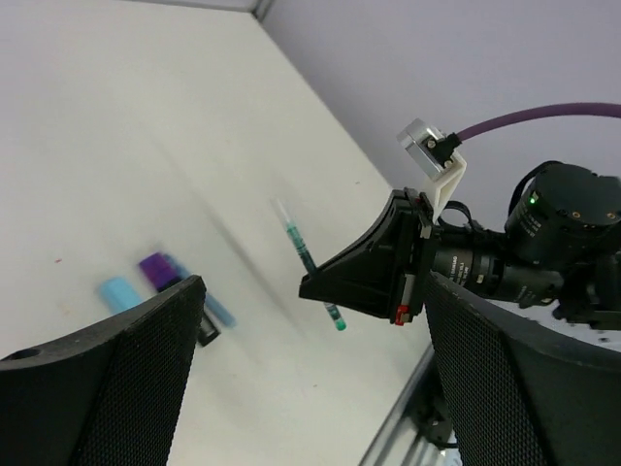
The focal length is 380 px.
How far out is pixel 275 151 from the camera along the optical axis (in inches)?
23.60

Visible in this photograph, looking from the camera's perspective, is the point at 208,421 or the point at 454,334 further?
the point at 208,421

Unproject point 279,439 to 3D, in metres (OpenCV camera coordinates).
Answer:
(-0.036, 0.203, 0.375)

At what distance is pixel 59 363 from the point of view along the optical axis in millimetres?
69

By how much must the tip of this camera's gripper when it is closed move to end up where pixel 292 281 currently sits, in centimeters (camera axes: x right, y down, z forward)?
(-2.8, 4.1, 33.7)

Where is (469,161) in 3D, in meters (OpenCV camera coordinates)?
(0.289, -0.137, 0.715)

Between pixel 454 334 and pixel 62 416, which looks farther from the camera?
pixel 454 334

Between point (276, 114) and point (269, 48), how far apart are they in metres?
0.199

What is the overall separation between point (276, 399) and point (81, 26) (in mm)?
535

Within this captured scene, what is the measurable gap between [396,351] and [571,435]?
0.486 metres

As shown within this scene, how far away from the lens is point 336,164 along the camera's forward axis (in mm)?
680

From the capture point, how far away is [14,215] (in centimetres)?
34.0

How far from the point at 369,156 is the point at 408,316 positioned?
572 millimetres

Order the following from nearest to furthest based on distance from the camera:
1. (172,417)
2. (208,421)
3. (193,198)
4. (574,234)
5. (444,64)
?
(172,417) < (574,234) < (208,421) < (193,198) < (444,64)

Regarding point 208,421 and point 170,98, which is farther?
point 170,98

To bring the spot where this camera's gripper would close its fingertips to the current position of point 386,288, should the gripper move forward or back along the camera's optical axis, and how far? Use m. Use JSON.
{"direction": "forward", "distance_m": 0.169}

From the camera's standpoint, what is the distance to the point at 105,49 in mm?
505

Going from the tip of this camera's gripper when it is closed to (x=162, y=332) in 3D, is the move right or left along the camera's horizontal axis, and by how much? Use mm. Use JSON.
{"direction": "left", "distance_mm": 42}

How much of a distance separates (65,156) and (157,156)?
0.098 metres

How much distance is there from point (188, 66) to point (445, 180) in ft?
1.576

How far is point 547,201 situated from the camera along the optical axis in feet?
0.789

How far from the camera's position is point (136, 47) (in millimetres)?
540

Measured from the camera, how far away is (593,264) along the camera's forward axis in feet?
0.904

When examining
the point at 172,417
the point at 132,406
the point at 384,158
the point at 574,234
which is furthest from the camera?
the point at 384,158

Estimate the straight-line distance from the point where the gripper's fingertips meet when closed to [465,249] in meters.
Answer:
0.187

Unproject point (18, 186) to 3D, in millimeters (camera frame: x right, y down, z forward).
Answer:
(-280, -45, 354)

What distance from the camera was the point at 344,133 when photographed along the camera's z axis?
0.755 meters
